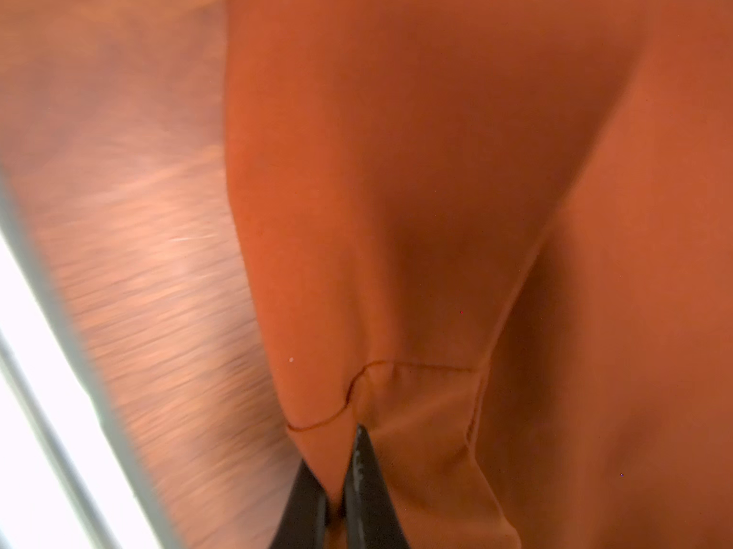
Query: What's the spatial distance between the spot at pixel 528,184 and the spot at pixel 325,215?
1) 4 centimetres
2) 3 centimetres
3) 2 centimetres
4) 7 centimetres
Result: 4)
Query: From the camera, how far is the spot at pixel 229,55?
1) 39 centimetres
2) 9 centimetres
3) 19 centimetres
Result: 2)
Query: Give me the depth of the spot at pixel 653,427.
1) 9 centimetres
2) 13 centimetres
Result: 2)
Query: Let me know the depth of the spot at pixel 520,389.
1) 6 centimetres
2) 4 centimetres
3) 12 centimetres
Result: 3)
